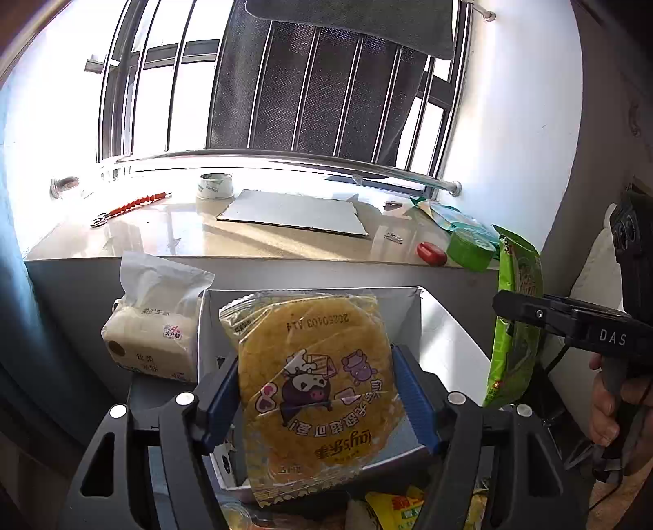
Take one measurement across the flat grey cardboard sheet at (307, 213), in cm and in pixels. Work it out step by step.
Physical size ≈ 27.0 cm
Edge pixels: (229, 204), (359, 219)
Apparent size = √((359 − 229)² + (219 − 204)²) = 131 px
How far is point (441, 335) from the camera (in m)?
0.303
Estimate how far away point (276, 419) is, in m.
0.083
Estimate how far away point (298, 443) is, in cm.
8.3
